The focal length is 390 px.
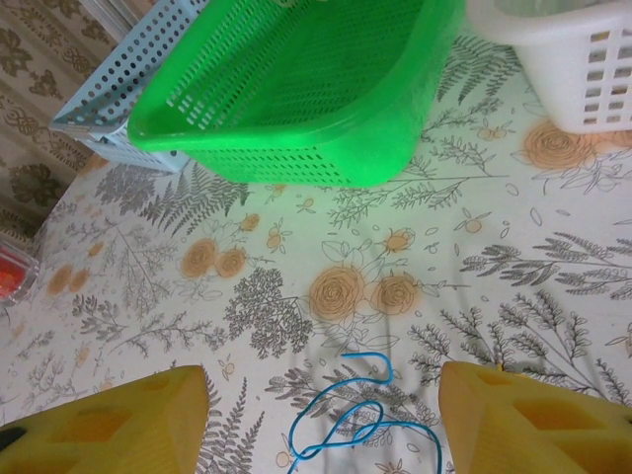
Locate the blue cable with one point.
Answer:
(368, 427)

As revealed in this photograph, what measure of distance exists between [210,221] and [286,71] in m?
0.20

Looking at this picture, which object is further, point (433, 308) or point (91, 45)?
point (91, 45)

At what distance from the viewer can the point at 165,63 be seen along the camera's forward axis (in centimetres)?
35.8

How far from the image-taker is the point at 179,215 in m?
0.40

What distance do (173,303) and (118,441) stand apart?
285mm

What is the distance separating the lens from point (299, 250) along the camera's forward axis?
0.29 metres

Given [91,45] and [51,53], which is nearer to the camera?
[51,53]

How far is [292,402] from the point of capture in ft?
0.76

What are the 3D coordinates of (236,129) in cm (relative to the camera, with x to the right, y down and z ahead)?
(-5.0, -6.5, 23.6)

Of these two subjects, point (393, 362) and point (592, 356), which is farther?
point (393, 362)

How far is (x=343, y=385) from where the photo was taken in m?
0.22

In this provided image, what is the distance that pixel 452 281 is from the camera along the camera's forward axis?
22.6 cm

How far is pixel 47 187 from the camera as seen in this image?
61.8 centimetres

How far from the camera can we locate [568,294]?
0.20 m

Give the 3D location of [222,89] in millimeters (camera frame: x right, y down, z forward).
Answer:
(-100, -153, 398)

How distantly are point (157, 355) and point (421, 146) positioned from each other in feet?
0.86

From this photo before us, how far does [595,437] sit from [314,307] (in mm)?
208
